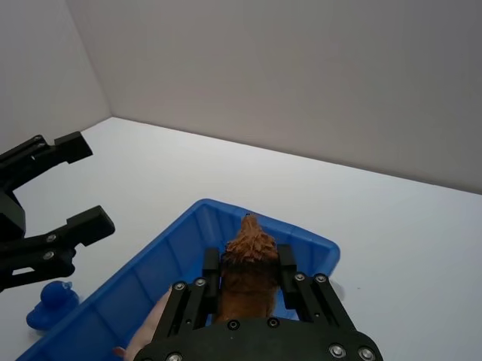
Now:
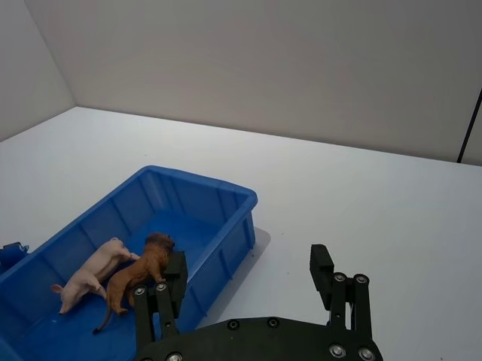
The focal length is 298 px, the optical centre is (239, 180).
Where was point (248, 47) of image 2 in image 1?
[311, 67]
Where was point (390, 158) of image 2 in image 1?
[475, 199]
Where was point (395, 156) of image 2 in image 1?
[481, 198]
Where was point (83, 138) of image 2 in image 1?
[121, 152]
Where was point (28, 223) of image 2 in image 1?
hidden
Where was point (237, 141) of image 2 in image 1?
[289, 166]
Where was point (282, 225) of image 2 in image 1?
[357, 276]
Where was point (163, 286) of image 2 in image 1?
on the gripper
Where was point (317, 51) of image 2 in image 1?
[395, 76]
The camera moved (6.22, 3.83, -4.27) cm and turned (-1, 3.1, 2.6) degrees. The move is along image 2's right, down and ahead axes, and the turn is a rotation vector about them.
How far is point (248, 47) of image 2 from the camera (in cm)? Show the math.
In image 1: (311, 67)
Lens distortion: small
Without the rotation = (311, 67) rotated by (1, -3.1, -2.6) degrees = (289, 60)
Shift in x = 289 − 248 = 41 px
Pixels from centre = 289 − 239 = 50 px
Depth = (focal length × move right − pixels from centre × move ahead) / shift = (298 × 6.22 − 50 × (-4.27)) / 41 = (1853.56 − (-213.5)) / 41 = 2067.06 / 41 = 50.4 cm
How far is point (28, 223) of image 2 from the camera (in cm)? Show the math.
In image 1: hidden, so can't triangulate
Depth by eye ≈ 46.8 cm
